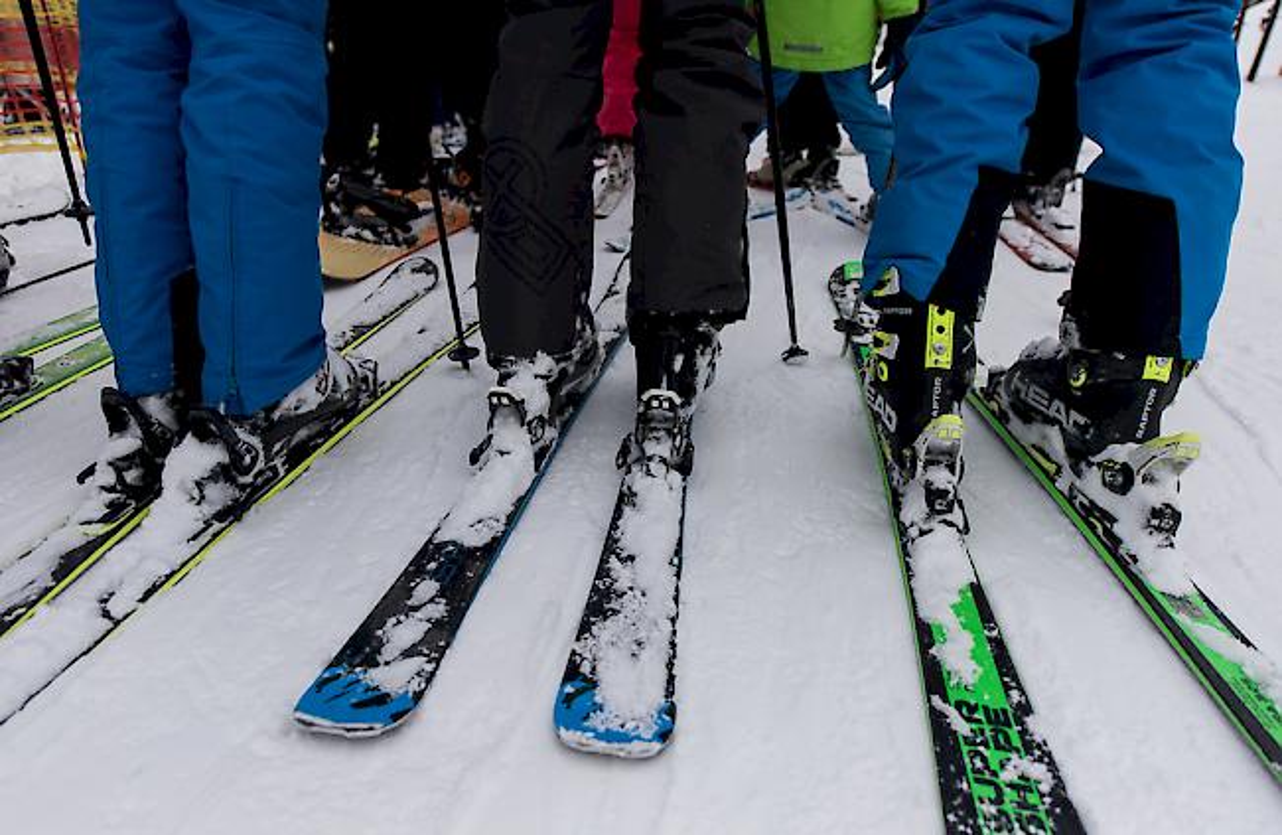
Q1. Which is farther out, the black ski boot at column 912, row 391 or the ski tip at column 350, row 705?
A1. black ski boot

Q2. Which is farther out, the ski at column 436, row 583 or the ski pole at column 448, row 263?
A2. ski pole

Q3. How far is the head ski boot at column 1105, row 441 from me, looking through this camera, in mm? Number only.
A3. 1181

Q4. I'd like the distance from the camera to the surface at column 1158, row 105. I need it in mm. Number only.
A4. 1080

Q5. the camera and the surface at column 925, row 289 less than 2300mm apart?
A5. Yes.

Q6. Taking 2200mm as the threshold, is the surface at column 288, row 227 beyond it from the camera?
A6. No.

